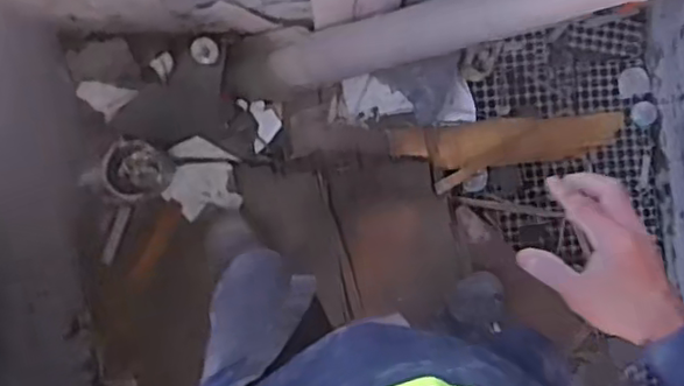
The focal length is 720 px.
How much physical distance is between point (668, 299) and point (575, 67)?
43.51 inches

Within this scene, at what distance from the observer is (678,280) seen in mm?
1451

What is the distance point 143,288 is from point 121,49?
0.462 metres

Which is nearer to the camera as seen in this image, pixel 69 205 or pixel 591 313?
pixel 591 313

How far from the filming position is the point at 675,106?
140.5cm

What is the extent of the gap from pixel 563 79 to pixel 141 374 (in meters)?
1.061

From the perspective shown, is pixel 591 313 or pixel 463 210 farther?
pixel 463 210

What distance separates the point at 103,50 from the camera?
1.493 m

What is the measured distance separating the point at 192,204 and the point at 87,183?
0.617ft

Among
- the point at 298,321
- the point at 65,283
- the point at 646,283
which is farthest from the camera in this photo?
the point at 65,283

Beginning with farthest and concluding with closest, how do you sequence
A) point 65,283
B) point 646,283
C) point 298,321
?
point 65,283, point 298,321, point 646,283

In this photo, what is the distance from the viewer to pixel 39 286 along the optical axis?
4.218ft

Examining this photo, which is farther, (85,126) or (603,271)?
(85,126)

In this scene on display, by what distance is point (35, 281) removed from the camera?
1277 millimetres

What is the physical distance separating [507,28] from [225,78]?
0.605 metres

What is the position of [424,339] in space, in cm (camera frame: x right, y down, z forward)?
(6.2, 10.9, 52.5)

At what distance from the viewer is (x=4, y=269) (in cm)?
117.3

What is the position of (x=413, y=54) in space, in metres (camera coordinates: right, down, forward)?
(0.141, -0.262, 1.373)

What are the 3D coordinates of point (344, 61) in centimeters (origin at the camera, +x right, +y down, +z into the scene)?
(1.3, -25.8, 145.1)

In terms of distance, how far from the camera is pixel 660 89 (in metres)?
1.468

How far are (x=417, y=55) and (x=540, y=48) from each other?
332 mm

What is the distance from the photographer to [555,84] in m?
1.535

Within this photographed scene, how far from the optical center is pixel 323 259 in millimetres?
1463
